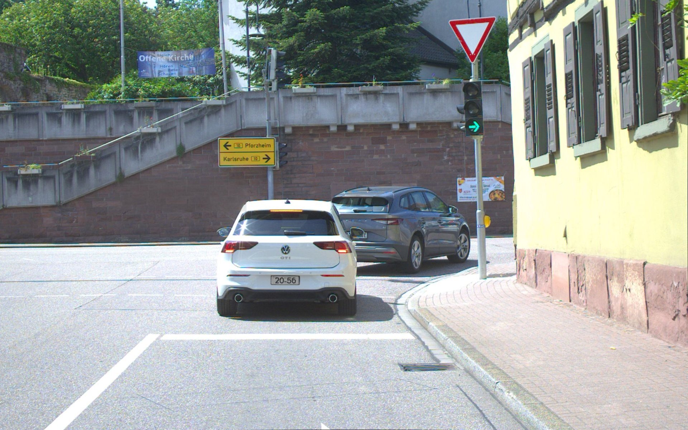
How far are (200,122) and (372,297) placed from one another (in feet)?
86.9

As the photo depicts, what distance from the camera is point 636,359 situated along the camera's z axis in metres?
10.0

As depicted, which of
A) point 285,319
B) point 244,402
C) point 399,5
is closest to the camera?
point 244,402

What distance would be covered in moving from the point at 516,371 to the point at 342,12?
130 ft

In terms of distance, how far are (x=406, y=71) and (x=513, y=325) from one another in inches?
1624

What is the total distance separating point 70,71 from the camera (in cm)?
6668

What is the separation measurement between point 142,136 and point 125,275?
71.7 ft

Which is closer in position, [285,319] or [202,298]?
[285,319]

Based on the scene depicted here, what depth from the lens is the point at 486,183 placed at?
4401cm

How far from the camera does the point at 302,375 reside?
33.6 feet

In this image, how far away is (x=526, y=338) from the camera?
1189cm

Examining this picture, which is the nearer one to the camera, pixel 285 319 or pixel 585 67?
pixel 585 67

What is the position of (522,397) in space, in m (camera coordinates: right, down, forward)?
(1.27, 1.31, 8.64)

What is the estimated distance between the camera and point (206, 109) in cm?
4336

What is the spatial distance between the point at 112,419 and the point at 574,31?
849 centimetres

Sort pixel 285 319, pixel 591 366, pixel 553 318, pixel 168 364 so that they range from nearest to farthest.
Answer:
pixel 591 366 → pixel 168 364 → pixel 553 318 → pixel 285 319

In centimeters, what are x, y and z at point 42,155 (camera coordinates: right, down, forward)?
(-1129, -208, 4639)

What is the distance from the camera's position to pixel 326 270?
14.7m

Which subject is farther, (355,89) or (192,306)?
(355,89)

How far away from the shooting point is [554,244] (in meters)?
16.5

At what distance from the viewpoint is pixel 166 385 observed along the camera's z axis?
378 inches

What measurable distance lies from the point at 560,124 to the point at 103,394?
812 cm

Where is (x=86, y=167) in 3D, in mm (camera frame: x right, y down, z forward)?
(-9032, -1510, 43532)
